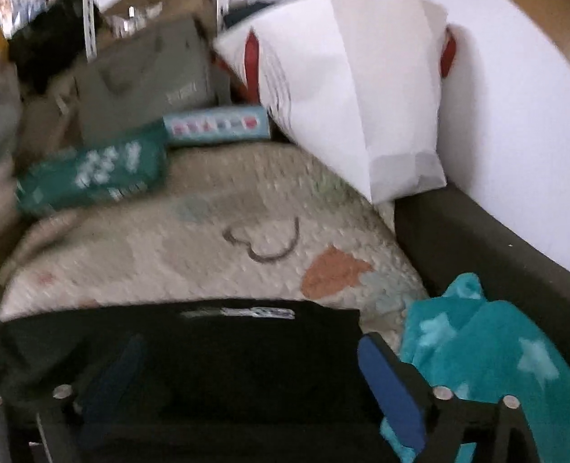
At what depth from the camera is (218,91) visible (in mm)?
506

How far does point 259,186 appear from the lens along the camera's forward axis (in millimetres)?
484

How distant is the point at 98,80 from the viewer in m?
0.521

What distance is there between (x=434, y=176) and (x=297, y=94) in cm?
25.2

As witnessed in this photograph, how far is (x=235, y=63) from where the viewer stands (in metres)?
0.457

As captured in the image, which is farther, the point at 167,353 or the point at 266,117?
the point at 266,117

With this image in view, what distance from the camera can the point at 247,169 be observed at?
0.484m

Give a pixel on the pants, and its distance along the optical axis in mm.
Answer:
(237, 341), 266 mm

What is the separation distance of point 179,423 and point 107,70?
76.2 cm

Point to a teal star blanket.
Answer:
[504,373]

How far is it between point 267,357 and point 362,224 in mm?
277

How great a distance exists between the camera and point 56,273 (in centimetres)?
33.2

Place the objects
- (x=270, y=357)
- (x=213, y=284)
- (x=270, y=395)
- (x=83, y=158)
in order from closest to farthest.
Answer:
(x=270, y=395)
(x=270, y=357)
(x=213, y=284)
(x=83, y=158)

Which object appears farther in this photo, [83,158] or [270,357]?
[83,158]

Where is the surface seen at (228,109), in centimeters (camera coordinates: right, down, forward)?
(-9.9, -23.1, 48.2)

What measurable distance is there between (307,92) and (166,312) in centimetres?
37.7

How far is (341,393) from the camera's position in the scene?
0.236 metres

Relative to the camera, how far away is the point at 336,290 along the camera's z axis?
1.121 ft

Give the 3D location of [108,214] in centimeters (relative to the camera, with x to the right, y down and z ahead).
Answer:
(-31.3, -3.7, 42.6)

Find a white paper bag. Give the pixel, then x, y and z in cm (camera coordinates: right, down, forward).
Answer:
[355,92], at (10.4, -19.6, 35.0)

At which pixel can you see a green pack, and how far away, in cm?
[93,174], 38.8 cm
